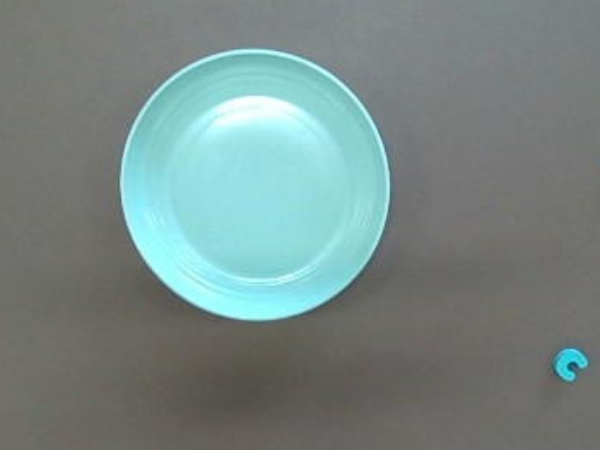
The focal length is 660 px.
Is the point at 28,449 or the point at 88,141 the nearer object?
the point at 88,141

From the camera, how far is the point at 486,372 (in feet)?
1.748

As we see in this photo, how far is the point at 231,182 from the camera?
50.9 centimetres

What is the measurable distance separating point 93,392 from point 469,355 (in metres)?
0.312

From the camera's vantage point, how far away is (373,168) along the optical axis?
49.1cm

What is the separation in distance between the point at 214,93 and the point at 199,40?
1.61 inches

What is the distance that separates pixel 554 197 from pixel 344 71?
0.187m

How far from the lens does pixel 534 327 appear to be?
527 mm

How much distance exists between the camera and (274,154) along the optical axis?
0.506 m

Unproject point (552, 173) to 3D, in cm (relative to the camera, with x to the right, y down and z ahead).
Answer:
(19.2, -3.8, 51.0)

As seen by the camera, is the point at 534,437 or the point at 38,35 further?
the point at 534,437

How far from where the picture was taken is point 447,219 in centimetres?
51.6

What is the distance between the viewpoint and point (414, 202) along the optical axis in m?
0.514

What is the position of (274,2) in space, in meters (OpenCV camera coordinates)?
(-0.019, -0.160, 0.496)

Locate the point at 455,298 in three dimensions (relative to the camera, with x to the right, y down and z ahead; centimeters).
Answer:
(12.4, 5.9, 52.4)

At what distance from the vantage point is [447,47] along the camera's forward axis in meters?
0.498

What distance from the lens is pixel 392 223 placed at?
51.7cm

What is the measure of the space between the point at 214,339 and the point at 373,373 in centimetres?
13.3

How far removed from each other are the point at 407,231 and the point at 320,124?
0.106 meters

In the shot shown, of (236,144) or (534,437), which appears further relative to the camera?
(534,437)

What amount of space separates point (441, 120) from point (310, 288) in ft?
0.524
